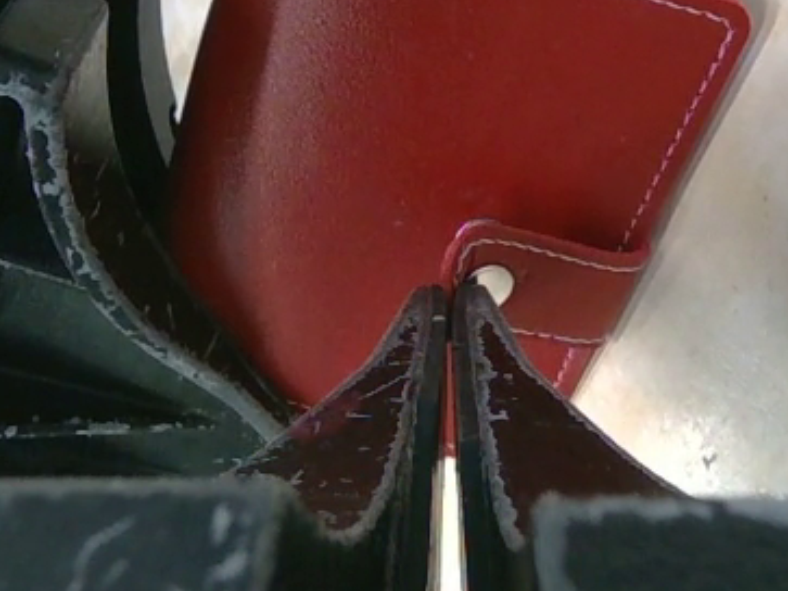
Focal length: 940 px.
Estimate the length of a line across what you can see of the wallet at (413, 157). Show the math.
Actual size ≈ 7.7 cm
Opposite edges: (192, 79), (650, 242)
Apparent size = sqrt((650 - 192)^2 + (242 - 79)^2) = 486 px
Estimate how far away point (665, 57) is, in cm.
13.6
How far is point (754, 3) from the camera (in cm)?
14.0
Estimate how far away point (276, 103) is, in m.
0.138
